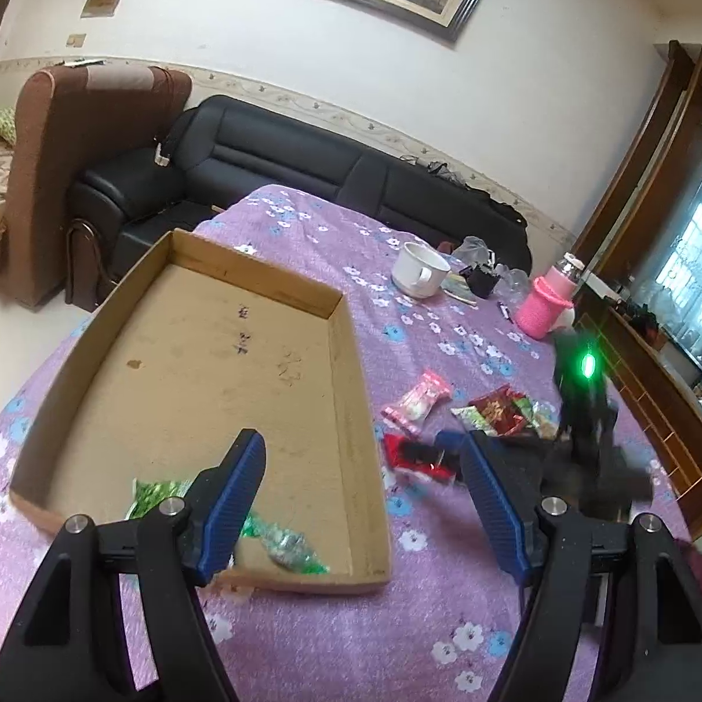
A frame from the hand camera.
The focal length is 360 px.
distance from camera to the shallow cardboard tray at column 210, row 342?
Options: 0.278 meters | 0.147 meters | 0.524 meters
0.278 meters

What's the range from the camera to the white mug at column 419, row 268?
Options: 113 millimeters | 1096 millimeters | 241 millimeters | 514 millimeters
514 millimeters

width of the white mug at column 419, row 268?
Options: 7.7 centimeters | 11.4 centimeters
7.7 centimeters

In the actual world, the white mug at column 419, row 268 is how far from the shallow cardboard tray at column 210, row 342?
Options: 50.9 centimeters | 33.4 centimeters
33.4 centimeters

